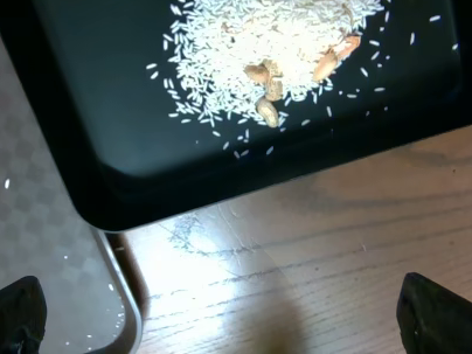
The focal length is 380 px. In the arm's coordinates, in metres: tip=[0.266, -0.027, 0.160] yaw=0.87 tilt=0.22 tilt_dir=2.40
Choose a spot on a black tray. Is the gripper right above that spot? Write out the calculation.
Black tray: at (148, 167)
Going straight down, the gripper lands at: (212, 171)
Gap right in the image ~ -0.045 m
Gap up in the image ~ 0.002 m
Image right, in the arm's axes = (cos(yaw), sin(yaw)) = (cos(0.87), sin(0.87)) = (0.645, 0.764)
Image up, in the arm's axes = (-sin(yaw), cos(yaw)) = (-0.764, 0.645)
Move = gap right * image right + gap up * image up = -0.045 * (0.645, 0.764) + 0.002 * (-0.764, 0.645) = (-0.031, -0.033) m
Goal = tip + move = (0.266, -0.027) + (-0.031, -0.033) = (0.235, -0.060) m
Length of the move = sqrt((-0.031)**2 + (-0.033)**2) = 0.045 m
Lined up (within 0.02 m)? 0.045 >= 0.02, so no
